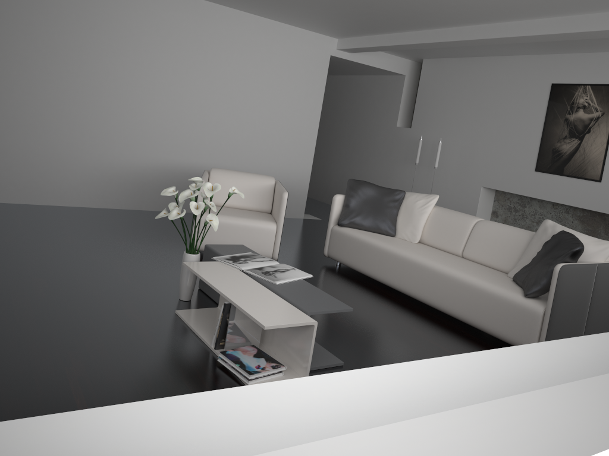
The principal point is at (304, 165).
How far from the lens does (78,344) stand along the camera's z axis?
255cm

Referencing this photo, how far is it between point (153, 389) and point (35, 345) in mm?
666

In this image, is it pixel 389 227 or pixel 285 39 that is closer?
pixel 389 227

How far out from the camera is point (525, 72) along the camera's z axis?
616cm

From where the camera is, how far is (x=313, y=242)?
5772 mm

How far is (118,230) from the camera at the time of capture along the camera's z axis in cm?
491

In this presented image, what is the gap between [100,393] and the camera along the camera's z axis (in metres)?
2.15

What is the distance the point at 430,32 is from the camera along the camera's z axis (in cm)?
567

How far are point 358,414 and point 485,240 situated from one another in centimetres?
388

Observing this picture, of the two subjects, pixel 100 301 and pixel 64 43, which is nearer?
pixel 100 301

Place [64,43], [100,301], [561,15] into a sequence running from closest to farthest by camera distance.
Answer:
[100,301], [561,15], [64,43]

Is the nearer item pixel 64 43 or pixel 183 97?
pixel 64 43

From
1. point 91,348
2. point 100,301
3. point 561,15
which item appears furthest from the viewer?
point 561,15

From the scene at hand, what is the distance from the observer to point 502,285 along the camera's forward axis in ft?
11.6

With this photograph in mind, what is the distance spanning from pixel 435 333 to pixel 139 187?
149 inches

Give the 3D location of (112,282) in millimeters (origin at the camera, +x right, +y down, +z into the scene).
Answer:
(-1276, 782, 3474)

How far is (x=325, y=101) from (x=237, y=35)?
345cm

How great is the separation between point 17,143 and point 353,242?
348 centimetres

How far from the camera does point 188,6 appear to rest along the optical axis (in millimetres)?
5954

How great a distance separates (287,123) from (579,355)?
600 cm

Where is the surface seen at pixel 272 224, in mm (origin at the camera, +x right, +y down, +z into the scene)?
(-277, 504, 4479)

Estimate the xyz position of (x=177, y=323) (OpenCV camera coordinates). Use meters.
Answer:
(-0.72, 0.90, 2.98)

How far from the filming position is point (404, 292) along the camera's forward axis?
13.5 feet
